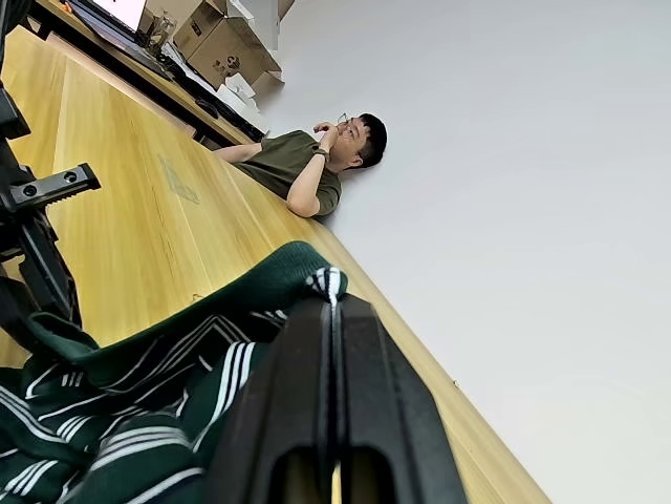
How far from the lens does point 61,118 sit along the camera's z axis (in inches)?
17.43

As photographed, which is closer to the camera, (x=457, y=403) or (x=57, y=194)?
(x=57, y=194)

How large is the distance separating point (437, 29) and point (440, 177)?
585 millimetres

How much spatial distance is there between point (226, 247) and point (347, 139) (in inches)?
31.84

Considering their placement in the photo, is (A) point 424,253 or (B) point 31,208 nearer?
(B) point 31,208

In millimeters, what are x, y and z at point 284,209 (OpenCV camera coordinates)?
(-155, -189, 957)

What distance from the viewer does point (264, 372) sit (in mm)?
66

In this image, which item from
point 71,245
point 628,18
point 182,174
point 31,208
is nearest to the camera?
point 31,208

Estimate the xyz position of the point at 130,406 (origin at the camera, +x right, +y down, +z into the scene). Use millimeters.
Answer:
(-110, 72, 170)

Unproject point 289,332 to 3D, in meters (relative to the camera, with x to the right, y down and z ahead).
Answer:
(-0.011, 0.014, 0.074)

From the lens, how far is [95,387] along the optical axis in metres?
0.171

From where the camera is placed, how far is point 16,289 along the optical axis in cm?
18.3

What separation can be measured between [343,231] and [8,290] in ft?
3.180

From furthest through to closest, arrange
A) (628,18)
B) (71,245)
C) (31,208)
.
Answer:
(628,18), (71,245), (31,208)

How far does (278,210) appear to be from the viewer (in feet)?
2.932

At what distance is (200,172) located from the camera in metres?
0.681

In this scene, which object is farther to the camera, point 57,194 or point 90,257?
point 90,257

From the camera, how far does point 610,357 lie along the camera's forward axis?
0.642 metres

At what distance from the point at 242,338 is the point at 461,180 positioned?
932 mm

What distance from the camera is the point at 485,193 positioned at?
86.9 centimetres

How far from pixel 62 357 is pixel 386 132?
3.746 ft

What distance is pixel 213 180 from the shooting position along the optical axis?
70.1 centimetres

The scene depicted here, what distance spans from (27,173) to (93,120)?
1.395 feet
